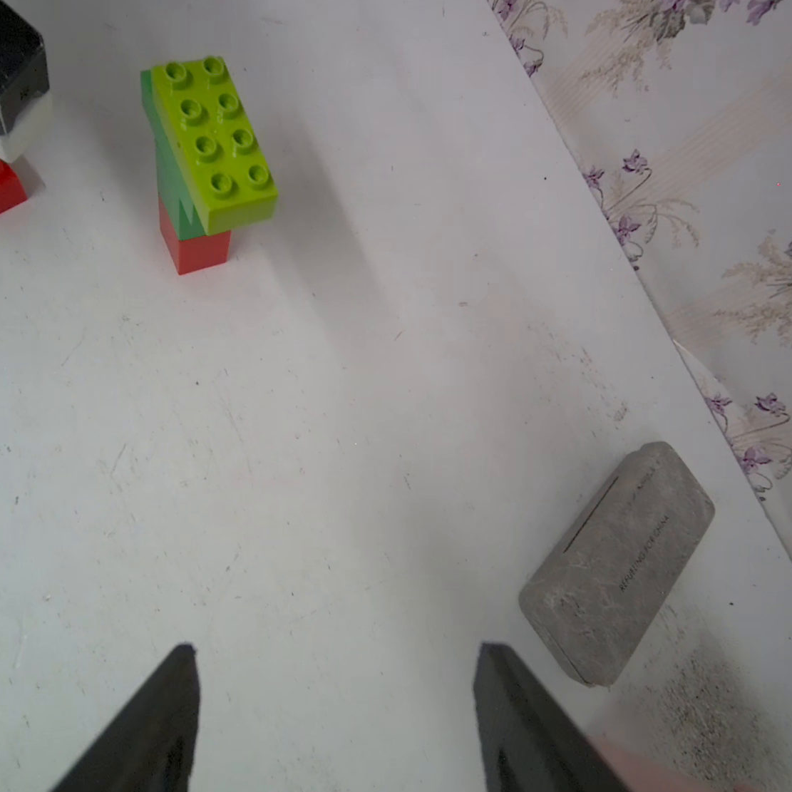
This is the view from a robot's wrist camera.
[request] If the gripper sweeps from the far left of the camera view to the far right, does it pass the green brick at (x=197, y=101) before or after passing its current position?
[reply] before
[request] If the green brick at (x=197, y=101) is ranked as less distant from the camera than the grey block at (x=596, y=591), is that ranking correct or wrong?
[reply] correct
[request] For a person standing opposite the camera and facing it, which side of the green brick at (x=197, y=101) is the grey block at (x=596, y=591) on from their point of view, right or left?
[reply] left
[request] For the grey block at (x=596, y=591) to come early in a sideways sweep across the picture, which side should the sweep start on, right or left?
[reply] right
[request] If you set aside whichever of the grey block at (x=596, y=591) and the green brick at (x=197, y=101) is farther from the camera, is the green brick at (x=197, y=101) what remains?
[reply] yes
